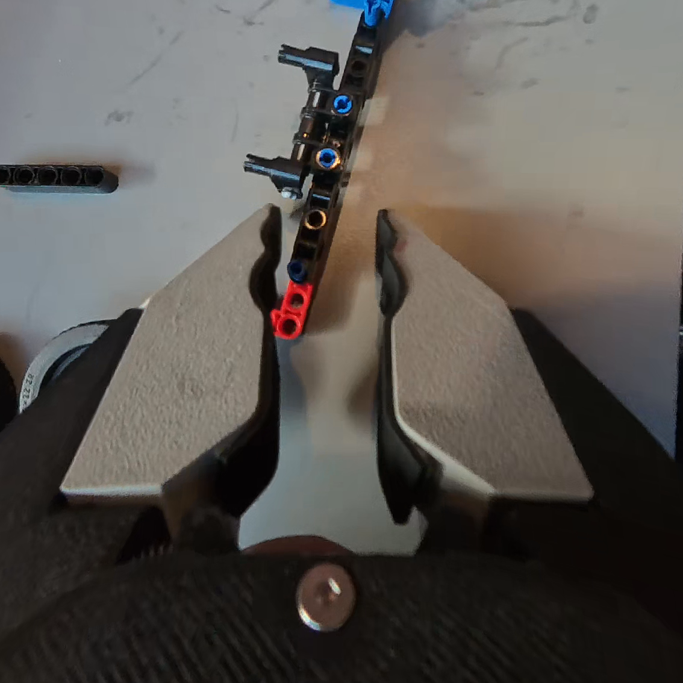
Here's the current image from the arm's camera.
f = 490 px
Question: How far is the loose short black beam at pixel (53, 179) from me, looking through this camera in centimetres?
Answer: 15.2 cm

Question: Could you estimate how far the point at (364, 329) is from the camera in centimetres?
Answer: 15.3 cm

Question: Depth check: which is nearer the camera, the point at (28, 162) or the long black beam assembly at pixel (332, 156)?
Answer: the long black beam assembly at pixel (332, 156)

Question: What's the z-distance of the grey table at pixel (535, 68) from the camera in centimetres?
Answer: 14.5 cm

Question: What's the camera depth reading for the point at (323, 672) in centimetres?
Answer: 5.1 cm

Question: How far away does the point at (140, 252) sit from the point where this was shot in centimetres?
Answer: 15.5 cm

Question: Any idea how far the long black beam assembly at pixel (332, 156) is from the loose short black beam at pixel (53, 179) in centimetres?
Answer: 9.6 cm

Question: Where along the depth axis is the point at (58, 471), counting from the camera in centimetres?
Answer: 6.9 cm

